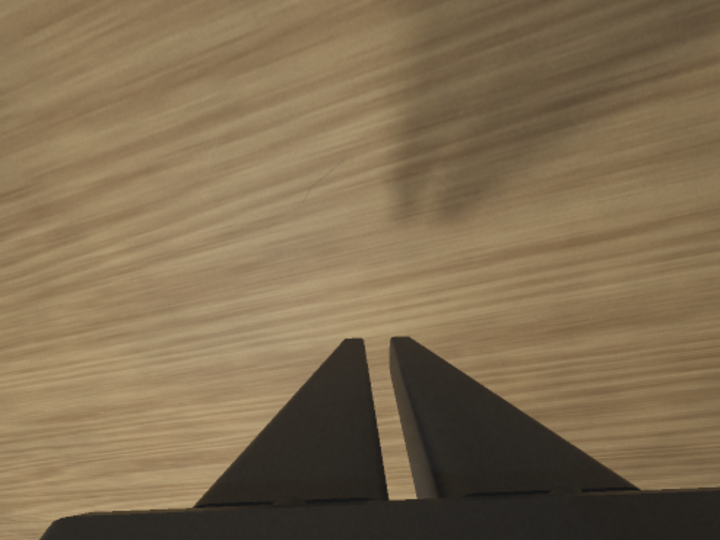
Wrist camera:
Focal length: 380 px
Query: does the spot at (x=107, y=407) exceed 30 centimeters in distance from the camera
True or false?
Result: false
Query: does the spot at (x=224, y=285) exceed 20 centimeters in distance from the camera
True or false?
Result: false
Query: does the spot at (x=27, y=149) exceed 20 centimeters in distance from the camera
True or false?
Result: false
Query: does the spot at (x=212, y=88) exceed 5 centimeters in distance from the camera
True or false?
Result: true
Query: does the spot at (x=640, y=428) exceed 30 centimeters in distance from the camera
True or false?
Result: false
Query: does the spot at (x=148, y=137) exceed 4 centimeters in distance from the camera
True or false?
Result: true
